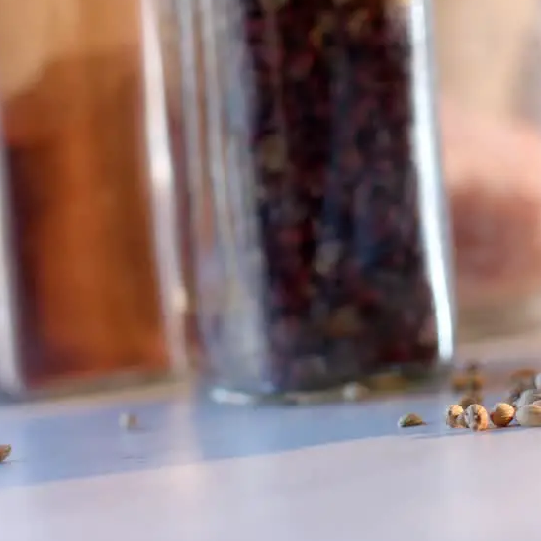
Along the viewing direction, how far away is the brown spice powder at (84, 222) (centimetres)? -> I'd say 43.5 centimetres.
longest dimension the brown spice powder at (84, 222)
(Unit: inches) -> I'd guess 2.3 inches.
